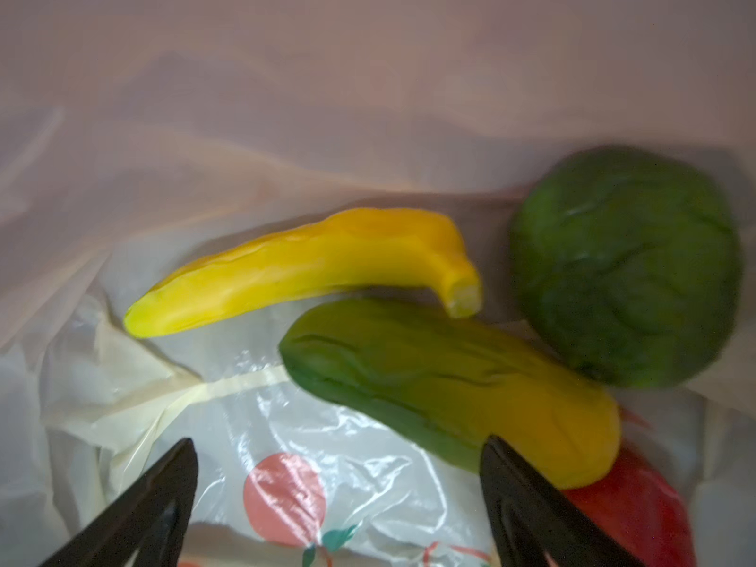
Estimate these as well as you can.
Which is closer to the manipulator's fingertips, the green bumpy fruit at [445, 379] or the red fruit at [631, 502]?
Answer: the green bumpy fruit
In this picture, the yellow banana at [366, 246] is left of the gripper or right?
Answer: right
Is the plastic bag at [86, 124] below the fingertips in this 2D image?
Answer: no
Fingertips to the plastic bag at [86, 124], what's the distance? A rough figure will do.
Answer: about 9 in
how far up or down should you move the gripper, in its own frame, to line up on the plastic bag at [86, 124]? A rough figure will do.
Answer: 3 in up
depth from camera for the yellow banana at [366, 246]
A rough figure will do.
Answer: about 5 in
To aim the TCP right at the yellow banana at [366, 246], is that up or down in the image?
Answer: up
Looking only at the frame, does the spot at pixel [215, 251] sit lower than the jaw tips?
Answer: no
